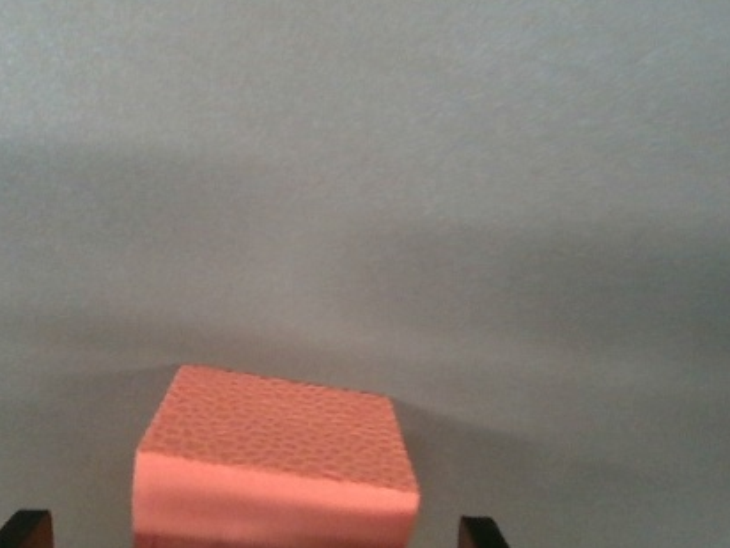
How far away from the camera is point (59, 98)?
17.2 cm

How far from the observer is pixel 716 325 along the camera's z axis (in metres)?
0.195

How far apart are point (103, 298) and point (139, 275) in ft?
0.039

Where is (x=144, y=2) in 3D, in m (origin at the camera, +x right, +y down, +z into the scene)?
(-0.056, -0.068, 0.170)

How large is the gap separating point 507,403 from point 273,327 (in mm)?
69

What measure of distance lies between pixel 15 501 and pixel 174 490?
0.295 ft

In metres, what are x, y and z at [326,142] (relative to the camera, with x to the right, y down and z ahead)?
(-0.010, -0.034, 0.179)

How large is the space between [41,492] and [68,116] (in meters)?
0.108

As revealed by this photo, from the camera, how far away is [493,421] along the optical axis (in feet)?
0.642

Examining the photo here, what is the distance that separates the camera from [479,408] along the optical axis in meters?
0.195

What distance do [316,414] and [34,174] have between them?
0.097m

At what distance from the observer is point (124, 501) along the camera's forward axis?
0.633ft

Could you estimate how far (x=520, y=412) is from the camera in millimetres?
196

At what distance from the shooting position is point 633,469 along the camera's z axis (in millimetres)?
201

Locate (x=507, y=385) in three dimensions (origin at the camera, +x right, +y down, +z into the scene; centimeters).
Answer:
(3.9, 3.1, 19.4)

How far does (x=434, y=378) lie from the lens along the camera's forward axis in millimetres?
192

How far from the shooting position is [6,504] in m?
0.191
